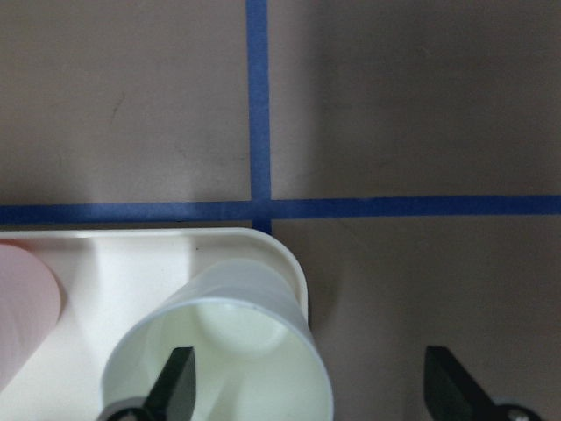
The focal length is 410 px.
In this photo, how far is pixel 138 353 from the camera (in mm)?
156

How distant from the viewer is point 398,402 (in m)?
0.22

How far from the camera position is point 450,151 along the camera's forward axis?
20.1cm

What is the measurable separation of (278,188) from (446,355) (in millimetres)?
107

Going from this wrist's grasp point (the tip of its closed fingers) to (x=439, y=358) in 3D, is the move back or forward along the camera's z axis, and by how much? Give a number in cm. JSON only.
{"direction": "back", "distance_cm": 2.4}

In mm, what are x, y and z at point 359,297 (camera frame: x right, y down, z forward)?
(41, 45, 214)

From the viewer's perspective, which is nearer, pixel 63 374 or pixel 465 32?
pixel 465 32

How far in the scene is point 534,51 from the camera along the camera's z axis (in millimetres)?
192

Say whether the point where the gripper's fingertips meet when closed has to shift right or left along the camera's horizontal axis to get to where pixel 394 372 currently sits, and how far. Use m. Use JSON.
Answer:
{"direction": "right", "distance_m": 0.048}

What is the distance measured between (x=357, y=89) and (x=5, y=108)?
0.17 meters

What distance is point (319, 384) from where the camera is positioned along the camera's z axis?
0.526ft

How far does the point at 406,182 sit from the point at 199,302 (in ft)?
0.41

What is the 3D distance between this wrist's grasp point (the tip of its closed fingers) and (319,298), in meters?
0.06

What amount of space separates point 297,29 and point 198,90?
5.5 cm

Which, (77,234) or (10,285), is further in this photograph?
(77,234)

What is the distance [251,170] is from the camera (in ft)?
0.67

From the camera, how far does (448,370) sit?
5.06 inches

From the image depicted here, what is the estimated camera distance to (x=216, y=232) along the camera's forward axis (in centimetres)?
20.2

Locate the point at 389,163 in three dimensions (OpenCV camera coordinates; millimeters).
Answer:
(53, -24, 202)

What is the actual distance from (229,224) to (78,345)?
0.11 metres

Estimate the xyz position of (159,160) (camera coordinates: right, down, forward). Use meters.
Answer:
(-0.061, -0.026, 0.202)

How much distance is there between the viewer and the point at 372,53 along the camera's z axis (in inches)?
7.60

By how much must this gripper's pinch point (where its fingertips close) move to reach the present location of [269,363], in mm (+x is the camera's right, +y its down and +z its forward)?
(-19, 21, 51)

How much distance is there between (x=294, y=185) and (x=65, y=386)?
167 mm
